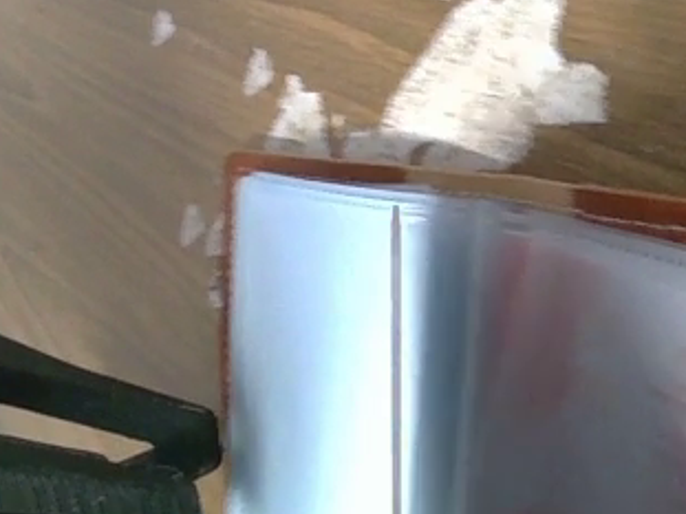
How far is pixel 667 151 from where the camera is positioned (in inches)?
4.19

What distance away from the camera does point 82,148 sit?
278 millimetres

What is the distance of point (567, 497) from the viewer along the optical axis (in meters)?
0.093

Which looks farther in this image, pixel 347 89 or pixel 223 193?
pixel 223 193

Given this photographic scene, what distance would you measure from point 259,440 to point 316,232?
0.043m

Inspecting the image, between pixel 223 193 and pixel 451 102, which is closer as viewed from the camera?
pixel 451 102

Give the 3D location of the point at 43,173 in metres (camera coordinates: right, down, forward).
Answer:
(-0.105, -0.029, 0.313)

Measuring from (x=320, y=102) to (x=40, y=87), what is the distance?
6.92 inches

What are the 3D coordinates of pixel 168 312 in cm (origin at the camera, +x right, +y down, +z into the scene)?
(-4.6, 1.5, 23.0)

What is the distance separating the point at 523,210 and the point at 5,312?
0.309m

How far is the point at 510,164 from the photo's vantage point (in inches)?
5.07

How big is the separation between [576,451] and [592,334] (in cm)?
1.3

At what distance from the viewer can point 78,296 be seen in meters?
0.289

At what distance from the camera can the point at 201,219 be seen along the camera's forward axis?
0.212 metres

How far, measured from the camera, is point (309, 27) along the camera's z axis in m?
0.171

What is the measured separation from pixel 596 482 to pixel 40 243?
269mm

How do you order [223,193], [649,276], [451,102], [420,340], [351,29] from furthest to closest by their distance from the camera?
1. [223,193]
2. [351,29]
3. [451,102]
4. [420,340]
5. [649,276]

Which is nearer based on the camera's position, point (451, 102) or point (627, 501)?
point (627, 501)

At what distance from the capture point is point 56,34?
0.294 m

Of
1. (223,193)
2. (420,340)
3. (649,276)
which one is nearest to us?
(649,276)

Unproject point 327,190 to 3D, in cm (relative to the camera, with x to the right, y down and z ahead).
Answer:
(-0.2, -1.0, 14.0)

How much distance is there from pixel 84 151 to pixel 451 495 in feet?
0.668

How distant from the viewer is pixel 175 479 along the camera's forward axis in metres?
0.161
